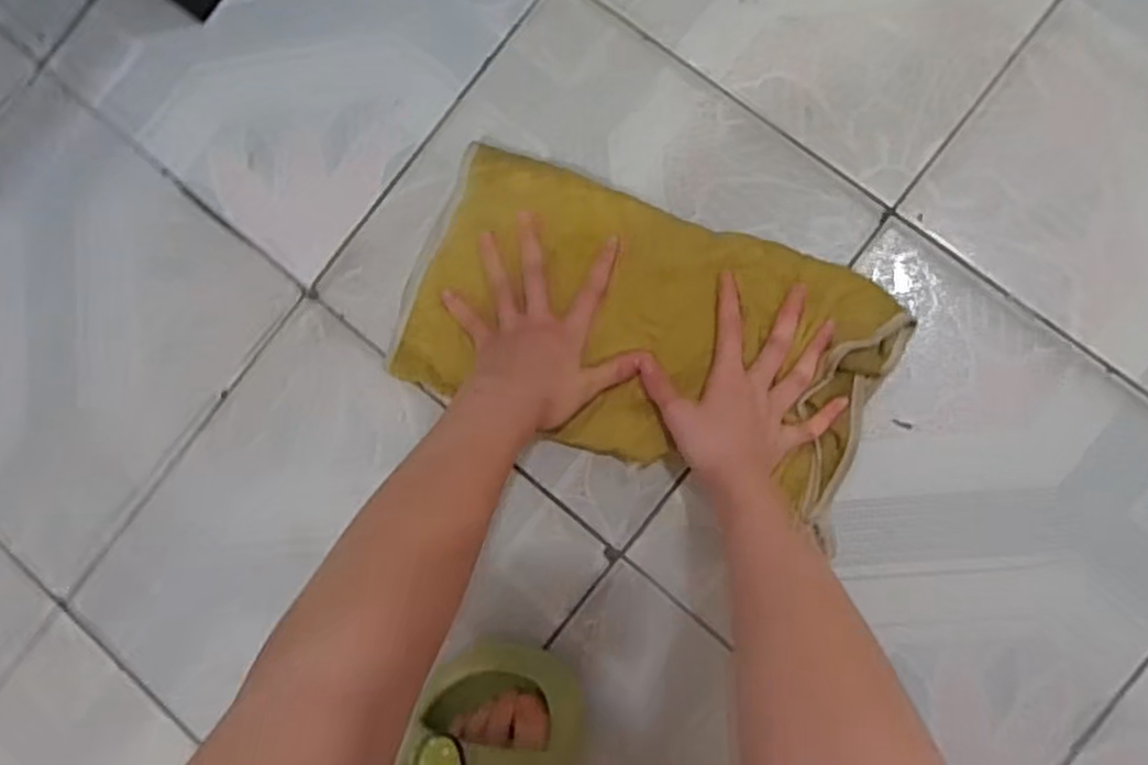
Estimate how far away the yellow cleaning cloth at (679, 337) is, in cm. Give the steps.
Edge pixels: (424, 259), (863, 416)
Actual size ≈ 32.0 cm
Size in the image = sqrt((863 - 424)^2 + (416 - 259)^2) = 466 px
Focal length ≈ 780 px
Distance from the camera = focal length * actual size / size in the image = 780 * 32.0 / 466 = 53.6 cm
